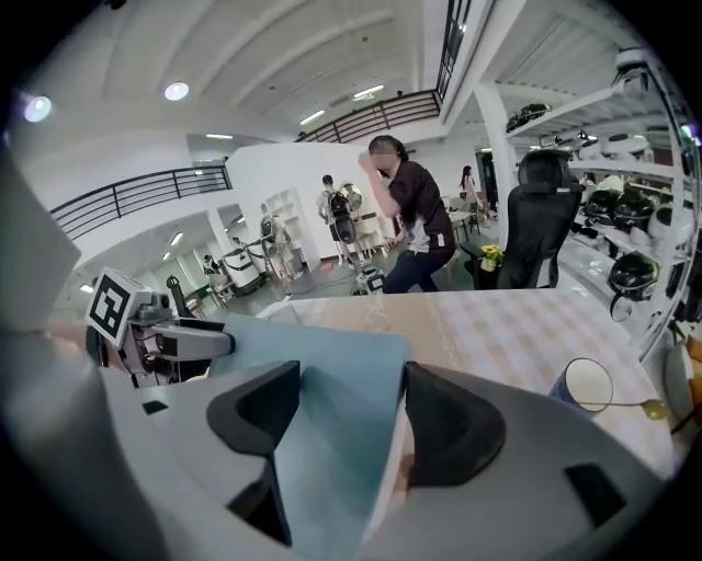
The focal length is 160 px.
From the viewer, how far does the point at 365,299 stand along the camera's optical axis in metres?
0.54

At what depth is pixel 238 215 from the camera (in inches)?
232.95

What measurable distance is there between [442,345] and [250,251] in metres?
4.54

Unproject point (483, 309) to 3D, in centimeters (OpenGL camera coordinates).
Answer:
(32.2, -6.8, -34.2)

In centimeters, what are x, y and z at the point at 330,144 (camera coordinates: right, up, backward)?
(-40.5, 262.2, -260.5)

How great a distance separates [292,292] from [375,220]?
1957 mm

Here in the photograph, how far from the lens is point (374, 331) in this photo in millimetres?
400

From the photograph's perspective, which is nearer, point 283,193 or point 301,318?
point 301,318

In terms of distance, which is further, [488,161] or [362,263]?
[488,161]

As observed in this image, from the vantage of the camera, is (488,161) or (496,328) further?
(488,161)

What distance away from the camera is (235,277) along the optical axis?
3302 millimetres

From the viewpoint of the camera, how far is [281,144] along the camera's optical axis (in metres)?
2.75

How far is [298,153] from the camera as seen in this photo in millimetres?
2808

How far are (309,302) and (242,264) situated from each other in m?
3.64

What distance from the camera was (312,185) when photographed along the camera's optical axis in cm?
311.8

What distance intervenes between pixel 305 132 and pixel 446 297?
27.038ft

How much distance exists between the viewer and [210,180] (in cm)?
338.9

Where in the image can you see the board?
[330,418]
